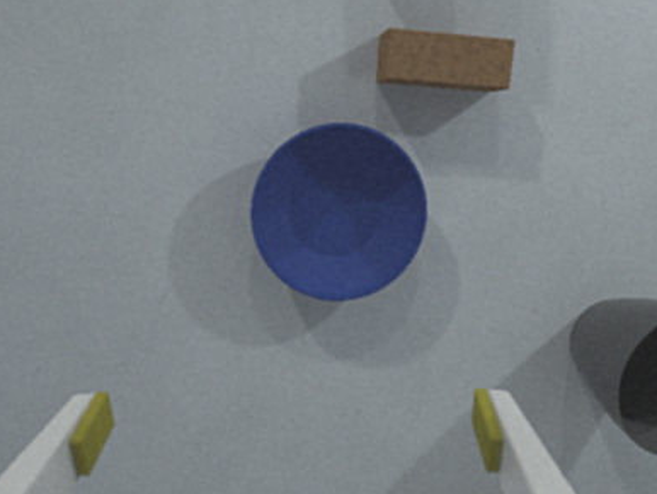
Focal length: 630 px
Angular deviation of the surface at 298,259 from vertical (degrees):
59°
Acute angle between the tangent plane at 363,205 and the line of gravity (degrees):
90°
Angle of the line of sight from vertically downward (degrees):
13°
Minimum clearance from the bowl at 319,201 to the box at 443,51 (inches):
1 inch
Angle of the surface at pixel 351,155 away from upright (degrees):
64°
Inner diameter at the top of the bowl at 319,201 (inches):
4 inches
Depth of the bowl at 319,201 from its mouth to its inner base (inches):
1 inch
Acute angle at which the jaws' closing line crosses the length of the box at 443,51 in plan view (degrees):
5°
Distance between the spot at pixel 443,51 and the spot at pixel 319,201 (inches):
5 inches
